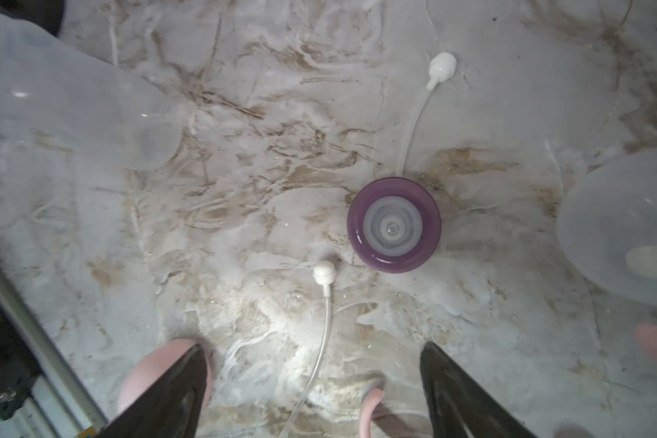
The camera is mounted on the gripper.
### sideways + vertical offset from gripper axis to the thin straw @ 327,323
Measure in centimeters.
0.9 cm right, then 7.6 cm down

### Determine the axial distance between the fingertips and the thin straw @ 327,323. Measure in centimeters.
8.4 cm

